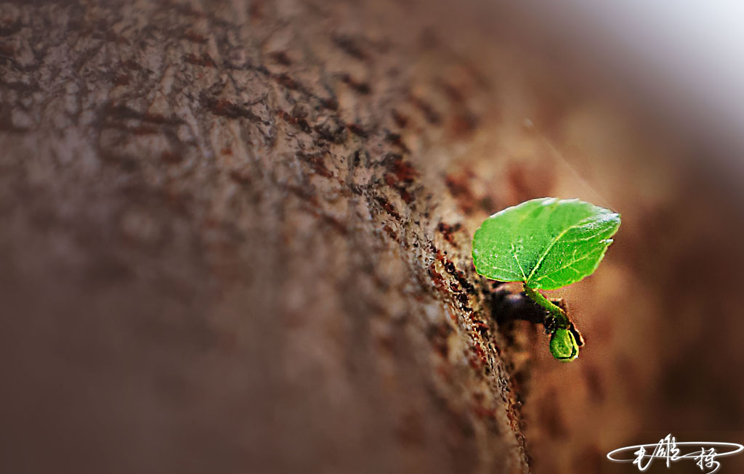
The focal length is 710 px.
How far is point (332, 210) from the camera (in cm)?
12.7
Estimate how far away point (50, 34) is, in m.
0.126
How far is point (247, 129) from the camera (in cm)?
13.0
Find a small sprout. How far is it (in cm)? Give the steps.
Position in the image: (546, 255)
Edge pixels: (533, 199), (569, 359)
Apparent size = √((569 - 533)² + (359 - 199)²) = 164 px
Actual size ≈ 2.8 cm
Distance from the camera = focal length · actual size / apparent size = 710 · 2.8 / 164 = 12.1 cm
